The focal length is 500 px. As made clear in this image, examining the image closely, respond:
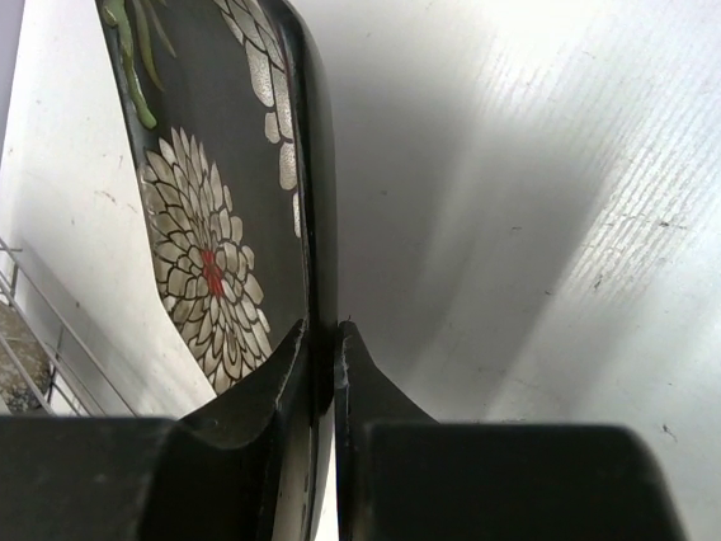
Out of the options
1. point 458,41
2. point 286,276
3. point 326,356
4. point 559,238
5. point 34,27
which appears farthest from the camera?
point 34,27

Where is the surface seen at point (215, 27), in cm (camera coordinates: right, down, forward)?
(-4.3, -7.2, 14.5)

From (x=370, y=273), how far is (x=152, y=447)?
207mm

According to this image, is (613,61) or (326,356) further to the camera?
(613,61)

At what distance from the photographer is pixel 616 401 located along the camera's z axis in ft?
0.595

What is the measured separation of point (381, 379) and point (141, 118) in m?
0.168

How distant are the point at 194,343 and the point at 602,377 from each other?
0.183m

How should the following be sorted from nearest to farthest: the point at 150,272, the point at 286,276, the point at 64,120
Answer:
the point at 286,276 → the point at 150,272 → the point at 64,120

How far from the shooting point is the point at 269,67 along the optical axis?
128mm

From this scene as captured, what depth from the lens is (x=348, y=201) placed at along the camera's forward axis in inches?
9.87

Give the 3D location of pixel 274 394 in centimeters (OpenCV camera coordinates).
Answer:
(-1.6, 2.3, 9.1)

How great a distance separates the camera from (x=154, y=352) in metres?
0.365

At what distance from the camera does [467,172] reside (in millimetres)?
212

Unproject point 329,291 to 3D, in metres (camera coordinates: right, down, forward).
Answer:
(-0.008, 0.005, 0.129)

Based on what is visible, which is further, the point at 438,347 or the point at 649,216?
the point at 438,347

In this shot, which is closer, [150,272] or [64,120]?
[150,272]

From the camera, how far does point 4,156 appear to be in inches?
20.61

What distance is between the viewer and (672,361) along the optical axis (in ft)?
0.560

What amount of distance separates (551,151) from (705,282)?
0.069 metres

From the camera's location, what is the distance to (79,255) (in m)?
0.430

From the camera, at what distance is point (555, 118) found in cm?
19.0

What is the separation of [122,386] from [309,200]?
13.80 inches

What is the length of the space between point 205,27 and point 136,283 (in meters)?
0.270
